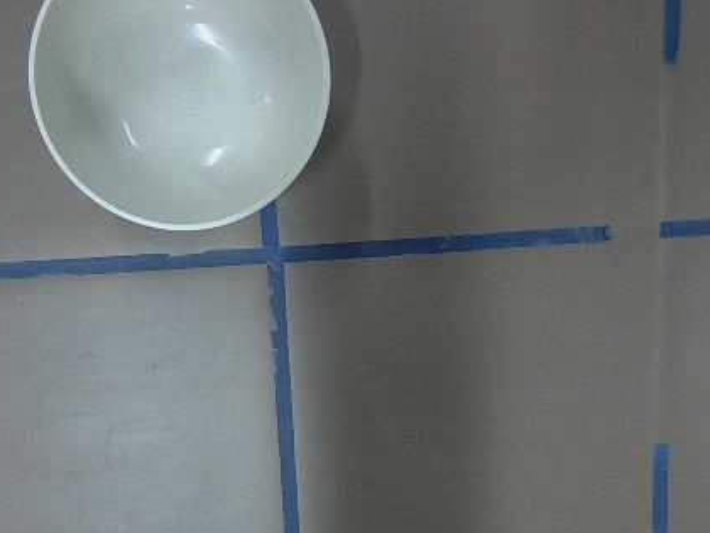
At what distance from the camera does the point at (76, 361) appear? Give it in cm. about 47.1 cm
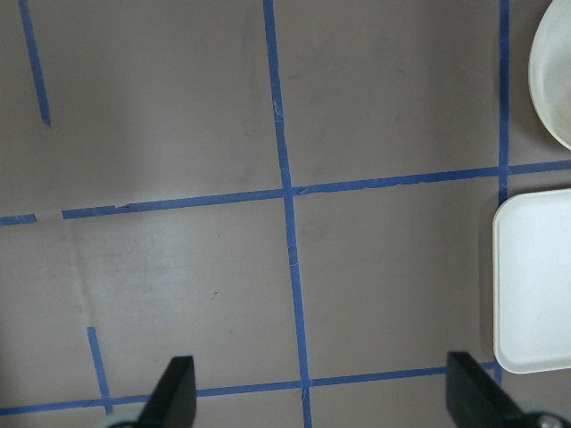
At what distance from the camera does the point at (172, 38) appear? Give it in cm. about 42.1 cm
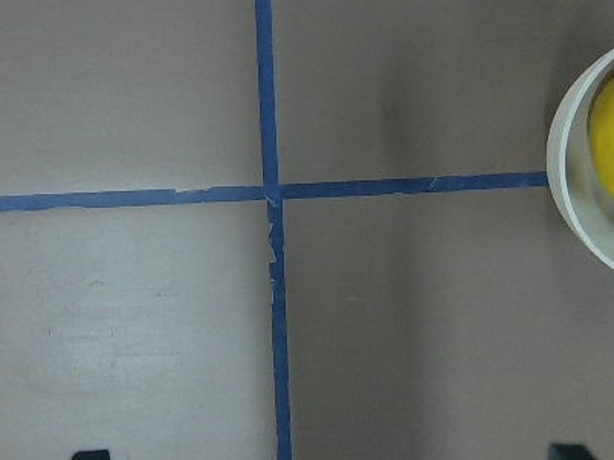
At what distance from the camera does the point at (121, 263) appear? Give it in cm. about 45.7 cm
